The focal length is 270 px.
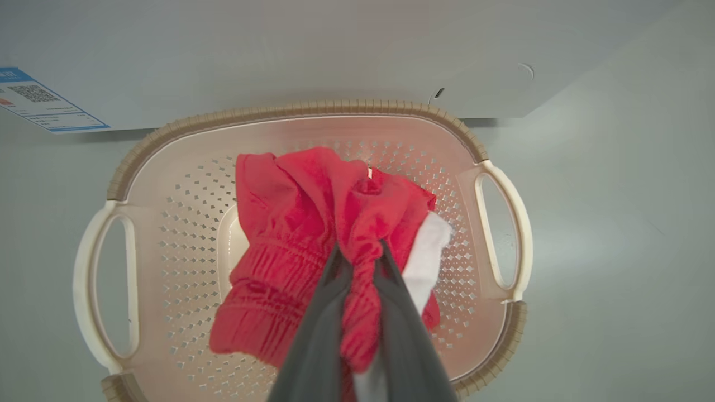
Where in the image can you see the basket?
(291, 109)

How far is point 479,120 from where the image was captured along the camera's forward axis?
39.9 cm

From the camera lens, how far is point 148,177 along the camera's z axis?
0.18 m

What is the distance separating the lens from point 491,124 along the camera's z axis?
0.41 meters

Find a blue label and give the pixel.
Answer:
[44,100]

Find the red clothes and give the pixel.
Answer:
(291, 224)
